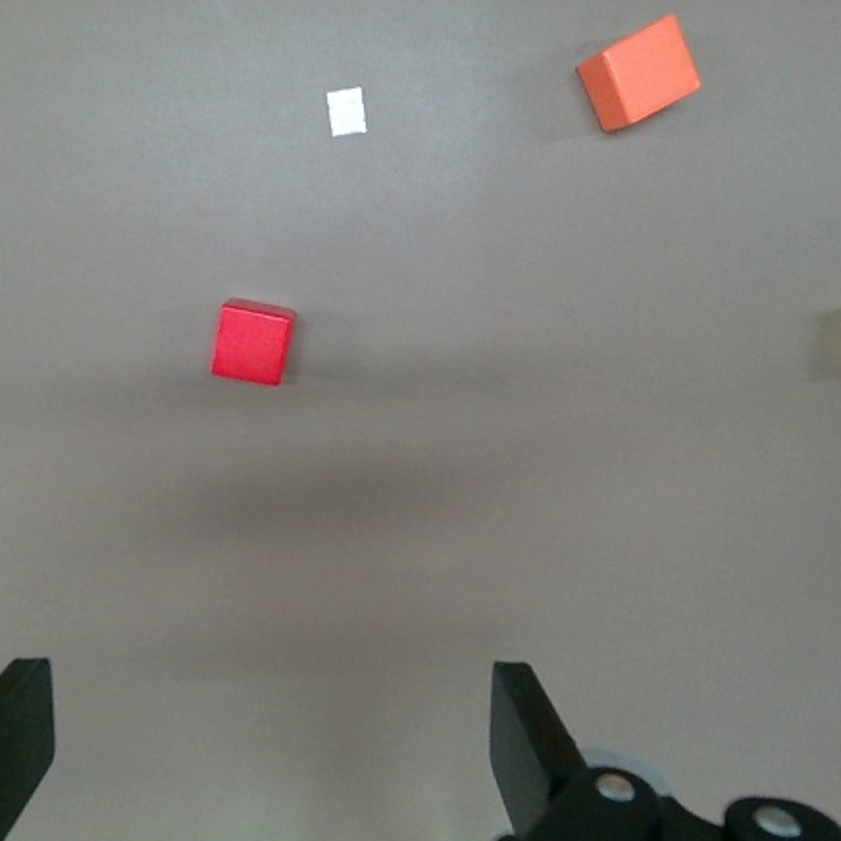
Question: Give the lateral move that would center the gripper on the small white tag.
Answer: Right 27 mm

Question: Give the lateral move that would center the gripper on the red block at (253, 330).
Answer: Left 36 mm

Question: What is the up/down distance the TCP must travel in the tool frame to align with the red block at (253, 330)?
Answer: Up 77 mm

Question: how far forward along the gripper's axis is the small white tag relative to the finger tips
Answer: 373 mm

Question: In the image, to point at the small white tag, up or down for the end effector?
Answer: Up

